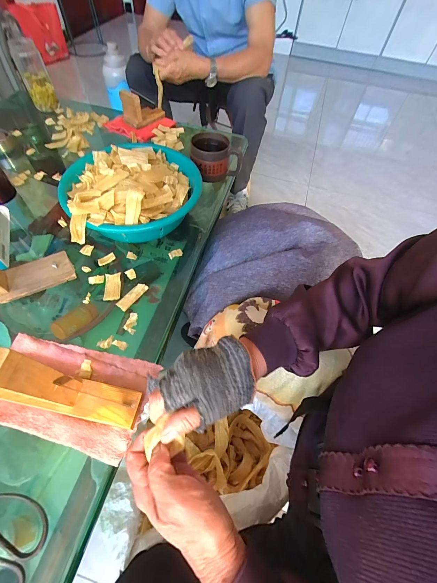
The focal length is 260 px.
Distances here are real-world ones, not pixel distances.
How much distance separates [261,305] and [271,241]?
0.181m

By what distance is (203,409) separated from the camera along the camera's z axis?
0.810 ft

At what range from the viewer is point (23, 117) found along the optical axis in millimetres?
1203

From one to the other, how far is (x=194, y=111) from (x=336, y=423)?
1560mm

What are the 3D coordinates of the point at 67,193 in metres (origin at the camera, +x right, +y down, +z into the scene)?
(-0.282, -0.182, 0.487)

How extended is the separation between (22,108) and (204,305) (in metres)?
1.380

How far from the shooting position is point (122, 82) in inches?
51.83

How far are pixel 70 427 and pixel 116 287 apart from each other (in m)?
0.228

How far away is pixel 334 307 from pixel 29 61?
1.019 metres

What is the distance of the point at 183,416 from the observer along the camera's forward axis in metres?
0.251

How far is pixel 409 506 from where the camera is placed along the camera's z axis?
159 mm

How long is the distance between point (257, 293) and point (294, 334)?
22.7 centimetres

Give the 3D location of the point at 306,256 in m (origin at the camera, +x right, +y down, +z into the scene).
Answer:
(0.185, -0.074, 0.549)

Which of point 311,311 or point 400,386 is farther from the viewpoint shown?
point 311,311

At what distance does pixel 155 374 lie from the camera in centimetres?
39.9

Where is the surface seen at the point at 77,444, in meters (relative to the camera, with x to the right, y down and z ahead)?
(-0.180, 0.195, 0.334)

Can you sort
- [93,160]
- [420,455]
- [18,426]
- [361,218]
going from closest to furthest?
[420,455] → [18,426] → [93,160] → [361,218]

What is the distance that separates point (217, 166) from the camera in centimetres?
62.8

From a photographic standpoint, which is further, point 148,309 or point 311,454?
point 148,309

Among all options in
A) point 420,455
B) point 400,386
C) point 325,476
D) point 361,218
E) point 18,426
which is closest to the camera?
point 420,455

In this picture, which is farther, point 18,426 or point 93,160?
point 93,160

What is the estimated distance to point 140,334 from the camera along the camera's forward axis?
0.801 m

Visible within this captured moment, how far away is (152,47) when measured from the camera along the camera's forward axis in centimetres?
75.4
